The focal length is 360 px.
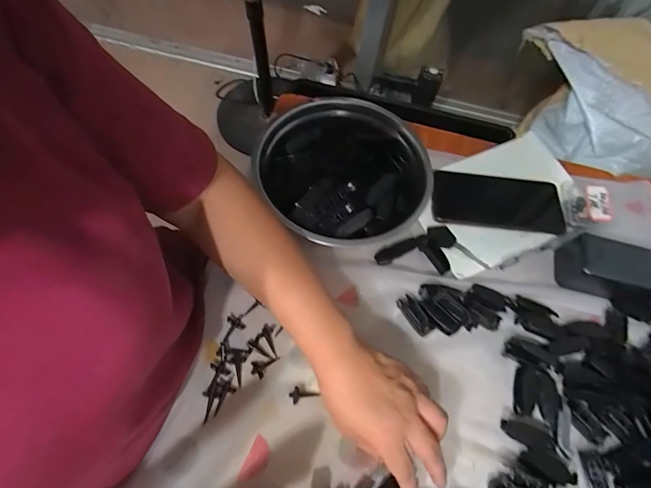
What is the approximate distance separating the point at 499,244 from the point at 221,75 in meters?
1.187

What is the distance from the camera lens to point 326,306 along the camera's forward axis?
0.311 m

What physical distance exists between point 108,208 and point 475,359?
368 millimetres

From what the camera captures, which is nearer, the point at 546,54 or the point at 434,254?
the point at 434,254

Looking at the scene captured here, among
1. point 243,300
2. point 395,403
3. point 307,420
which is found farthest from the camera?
point 243,300

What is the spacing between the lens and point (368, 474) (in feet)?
1.108

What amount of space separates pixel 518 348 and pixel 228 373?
30.5 cm

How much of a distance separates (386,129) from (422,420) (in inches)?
12.97

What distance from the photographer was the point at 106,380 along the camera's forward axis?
19.0 centimetres

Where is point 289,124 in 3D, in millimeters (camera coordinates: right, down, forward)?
(-45, -149, 446)

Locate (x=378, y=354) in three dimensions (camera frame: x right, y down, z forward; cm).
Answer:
(4.7, 9.8, 31.9)

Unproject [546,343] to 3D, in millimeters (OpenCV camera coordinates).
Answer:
(243, 109, 396)

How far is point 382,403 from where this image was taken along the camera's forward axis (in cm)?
29.1

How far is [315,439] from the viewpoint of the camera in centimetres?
34.4

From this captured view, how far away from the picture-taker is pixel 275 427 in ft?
1.142

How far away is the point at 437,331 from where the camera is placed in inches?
15.58

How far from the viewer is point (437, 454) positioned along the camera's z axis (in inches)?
11.93

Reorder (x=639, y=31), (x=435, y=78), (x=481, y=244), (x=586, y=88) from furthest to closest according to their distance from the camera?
(x=435, y=78)
(x=586, y=88)
(x=639, y=31)
(x=481, y=244)

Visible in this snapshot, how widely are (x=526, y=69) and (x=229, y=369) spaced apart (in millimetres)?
1149

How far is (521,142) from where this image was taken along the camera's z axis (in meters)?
0.500

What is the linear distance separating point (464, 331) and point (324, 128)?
0.948ft

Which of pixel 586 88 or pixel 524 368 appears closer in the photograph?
pixel 524 368

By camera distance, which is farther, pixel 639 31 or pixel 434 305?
pixel 639 31
